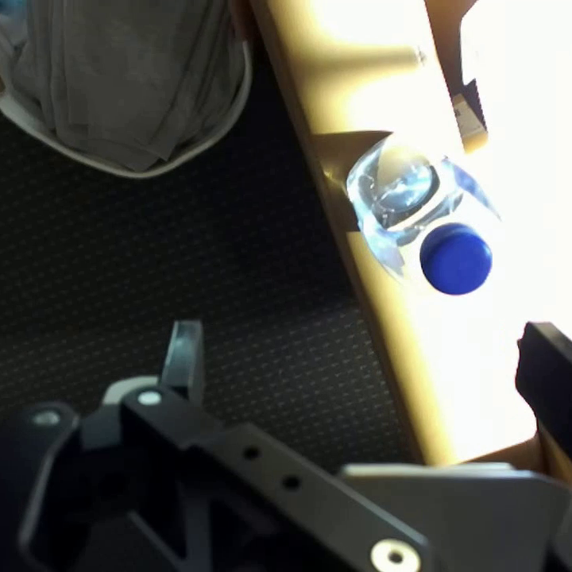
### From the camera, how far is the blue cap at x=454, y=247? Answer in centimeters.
24.6 centimeters

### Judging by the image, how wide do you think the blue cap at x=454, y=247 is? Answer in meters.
0.030 meters

